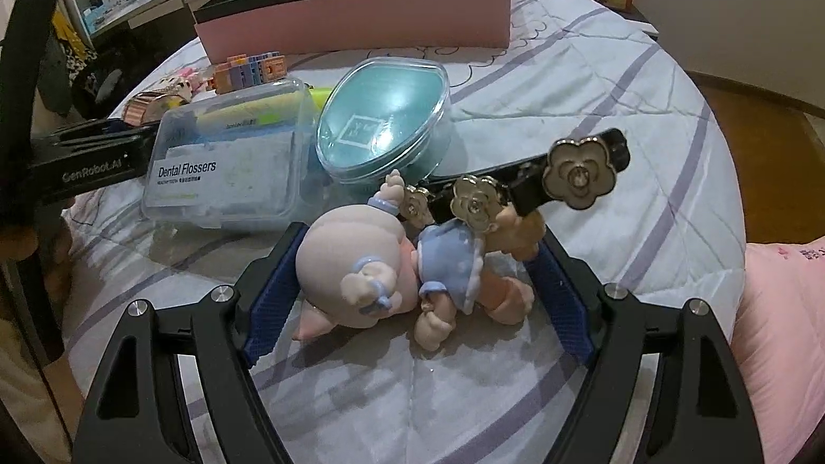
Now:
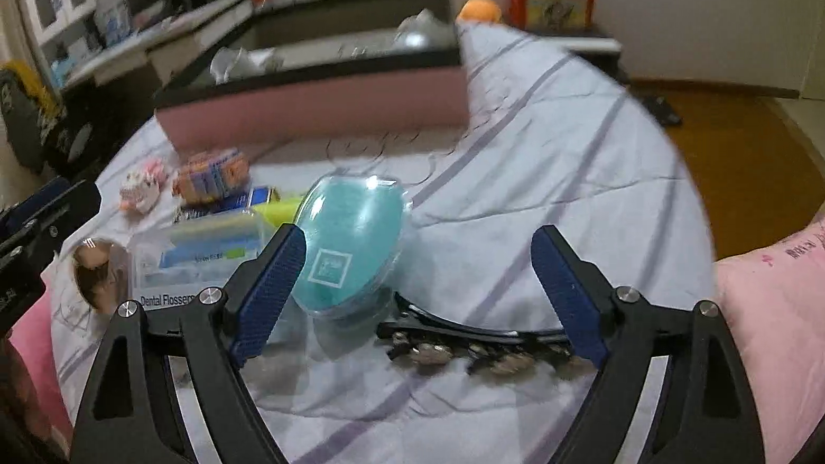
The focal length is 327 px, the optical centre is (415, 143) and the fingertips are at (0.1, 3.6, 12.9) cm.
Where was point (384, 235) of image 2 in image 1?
[420, 108]
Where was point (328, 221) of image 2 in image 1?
[364, 93]
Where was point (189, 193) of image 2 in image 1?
[225, 88]
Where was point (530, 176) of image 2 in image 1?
[565, 90]
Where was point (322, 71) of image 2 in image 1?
out of view
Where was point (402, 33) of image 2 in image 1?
out of view
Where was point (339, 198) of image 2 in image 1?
[377, 76]
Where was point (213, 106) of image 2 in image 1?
[254, 14]
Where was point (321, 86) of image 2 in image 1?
out of view
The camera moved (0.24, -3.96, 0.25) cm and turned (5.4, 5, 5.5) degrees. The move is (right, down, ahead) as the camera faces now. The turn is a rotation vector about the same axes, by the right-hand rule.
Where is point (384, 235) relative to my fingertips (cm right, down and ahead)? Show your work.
Same point in image 1: (420, 108)
Lens distortion: small
Corrected for the turn = (420, 108) rotated by (-5.4, -5, -5.5) degrees = (390, 140)
Parallax in y = 140 - 235 = -95 px
Pixels from centre = 140 - 143 = -3 px
Depth = (focal length · move down - pixels from centre · move ahead) / parallax = (327 · (-3.96) - (-3) · 0.25) / (-95) = (-1294.92 - (-0.75)) / (-95) = -1294.17 / (-95) = 13.6 cm
Right of the camera ≈ -1.3 cm
Down from the camera ≈ 4.0 cm
From the fingertips = (right, down, depth) - fingertips = (-1.3, 4.0, 13.6) - (0.1, 3.6, 12.9) = (-1.4, 0.4, 0.7) cm
Between the fingers? maybe
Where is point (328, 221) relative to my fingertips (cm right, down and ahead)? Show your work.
Same point in image 1: (364, 93)
Lens distortion: small
Corrected for the turn = (364, 93) rotated by (-5.4, -5, -5.5) degrees = (332, 130)
Parallax in y = 130 - 221 = -91 px
Pixels from centre = 130 - 143 = -13 px
Depth = (focal length · move down - pixels from centre · move ahead) / parallax = (327 · (-3.96) - (-13) · 0.25) / (-91) = (-1294.92 - (-3.25)) / (-91) = -1291.67 / (-91) = 14.2 cm
Right of the camera ≈ -4.0 cm
Down from the camera ≈ 3.5 cm
From the fingertips = (right, down, depth) - fingertips = (-4.0, 3.5, 14.2) - (0.1, 3.6, 12.9) = (-4.1, -0.1, 1.3) cm
Between the fingers? maybe
